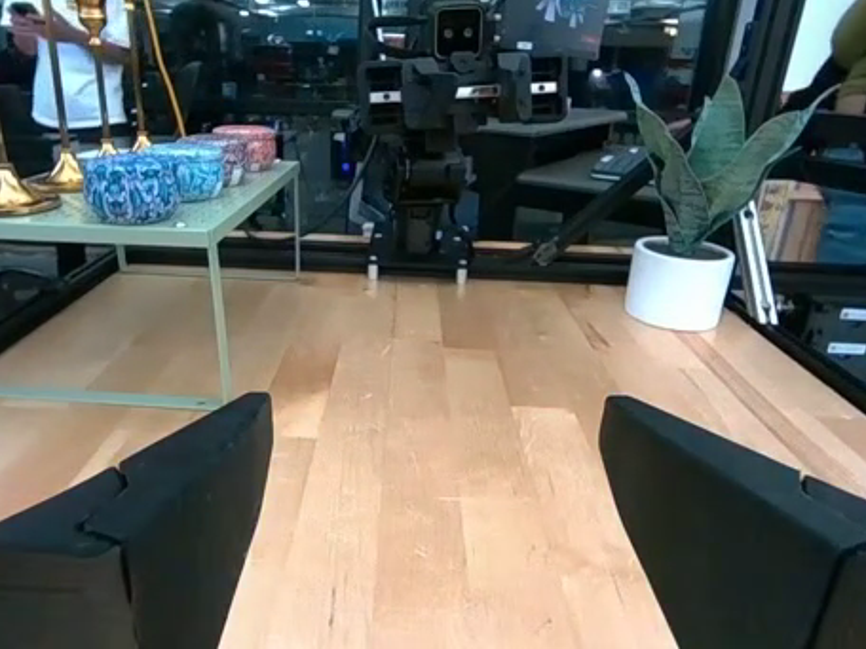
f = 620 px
Q: Which way must the shiny gold metal candlestick located at <6, 200> move to be centred horizontally in the photo, right or left?
A: Right.
Q: As the camera sees it, how much left or right, up or down, and forward or back does the shiny gold metal candlestick located at <6, 200> need to travel to get to the round blue patterned tin located at <130, 177>? Measure in inches.
A: 4 inches right / 0 inches up / 1 inch back.
Q: Is the round blue patterned tin located at <130, 177> too wide to fit in the gripper, which opens to 4 inches?
A: No.
